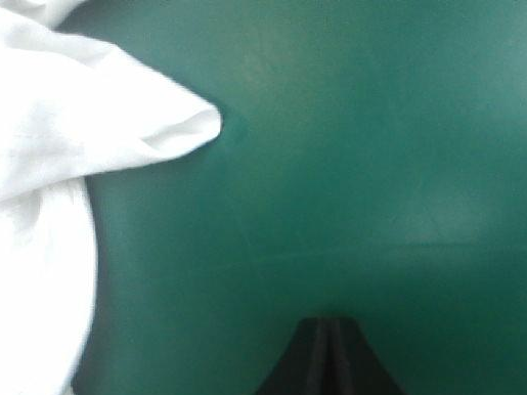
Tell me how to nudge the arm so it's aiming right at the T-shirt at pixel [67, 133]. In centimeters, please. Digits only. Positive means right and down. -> [-6.7, -4.8]
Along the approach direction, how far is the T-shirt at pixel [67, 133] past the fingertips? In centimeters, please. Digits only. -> 2.7
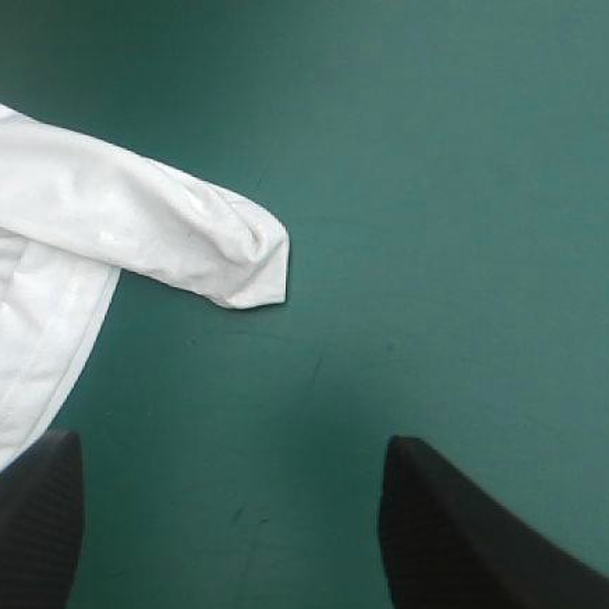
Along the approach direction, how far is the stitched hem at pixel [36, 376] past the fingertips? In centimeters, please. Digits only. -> 22.7
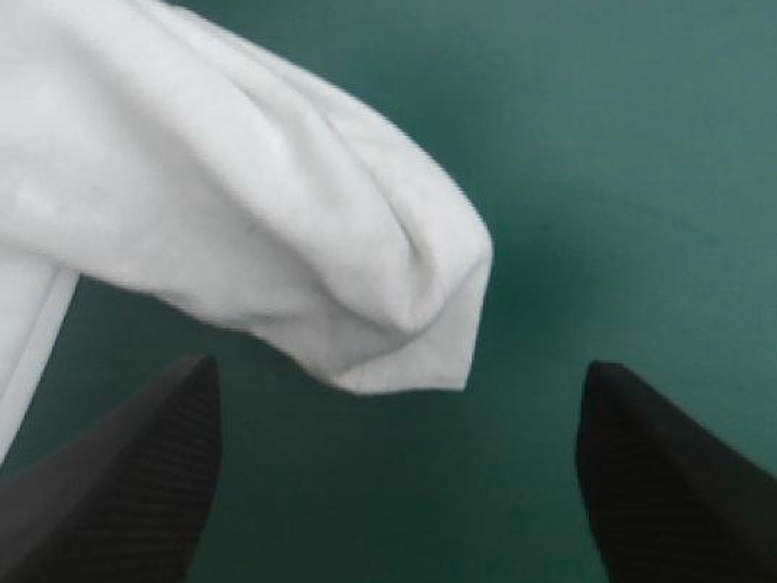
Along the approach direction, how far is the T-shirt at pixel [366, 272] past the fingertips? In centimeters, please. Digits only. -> 2.6
